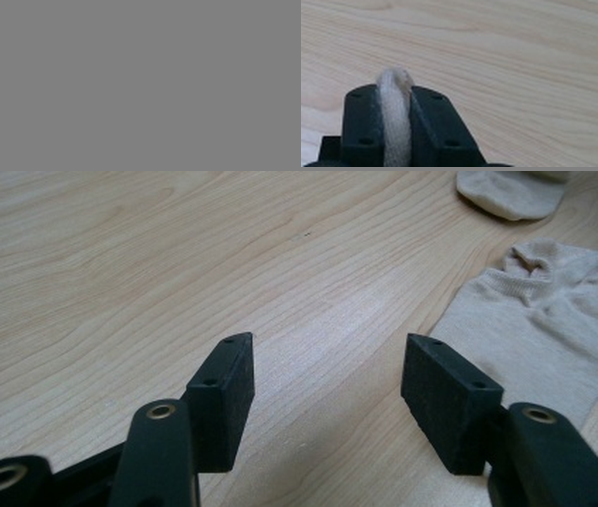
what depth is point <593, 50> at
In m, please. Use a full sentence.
Along the camera's viewing axis, point <593, 50> is 0.279 m out.
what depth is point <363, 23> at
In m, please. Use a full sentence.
Along the camera's viewing axis, point <363, 23> is 0.263 m out.
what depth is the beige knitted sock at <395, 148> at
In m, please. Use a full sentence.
Along the camera's viewing axis, the beige knitted sock at <395, 148> is 0.092 m out.
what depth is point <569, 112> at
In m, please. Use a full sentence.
Along the camera's viewing axis, point <569, 112> is 0.236 m out.
